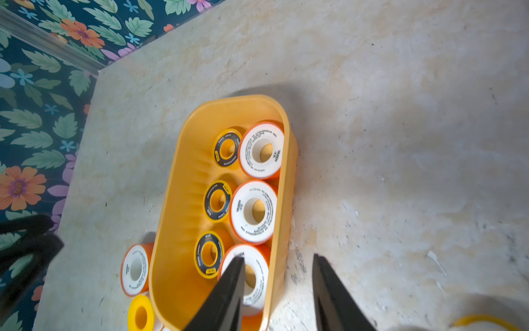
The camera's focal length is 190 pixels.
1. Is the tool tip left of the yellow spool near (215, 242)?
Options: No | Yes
No
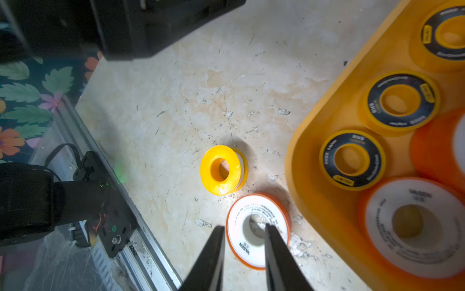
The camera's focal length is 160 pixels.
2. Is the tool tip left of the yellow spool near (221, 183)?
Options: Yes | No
No
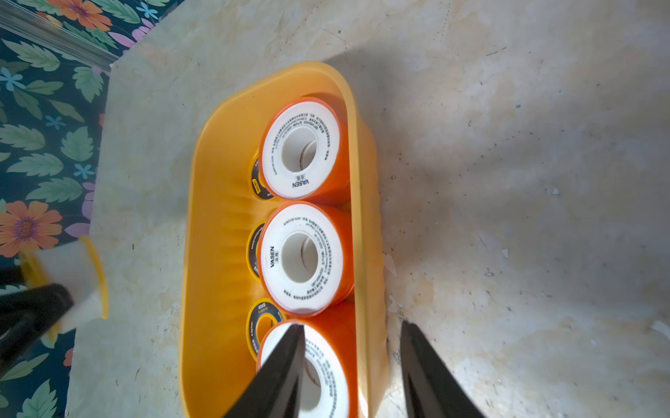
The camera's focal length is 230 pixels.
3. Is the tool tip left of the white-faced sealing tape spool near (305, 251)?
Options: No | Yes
No
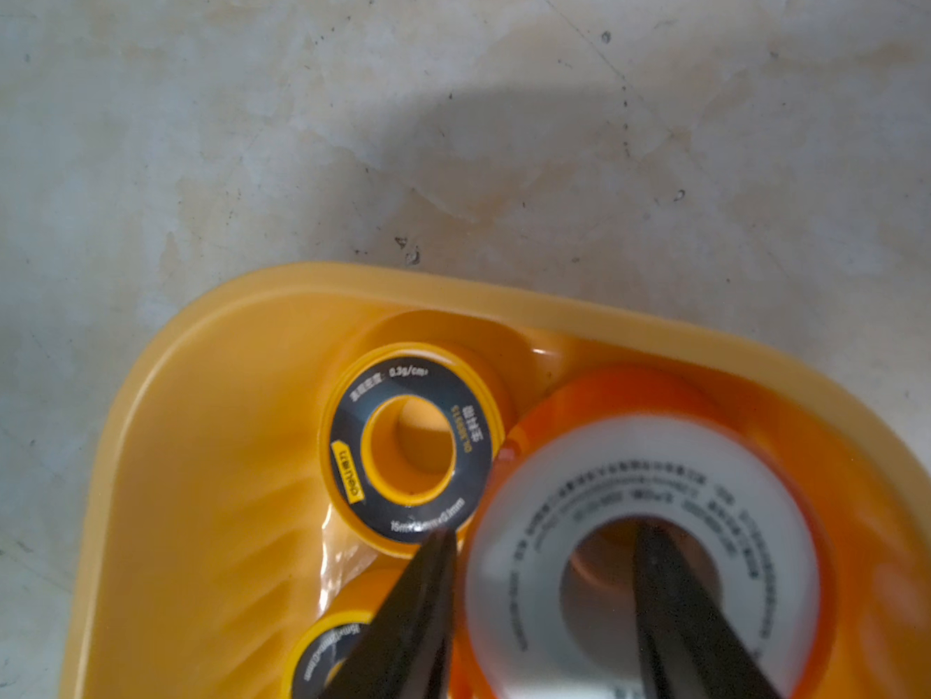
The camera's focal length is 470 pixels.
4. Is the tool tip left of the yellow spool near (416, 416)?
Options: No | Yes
No
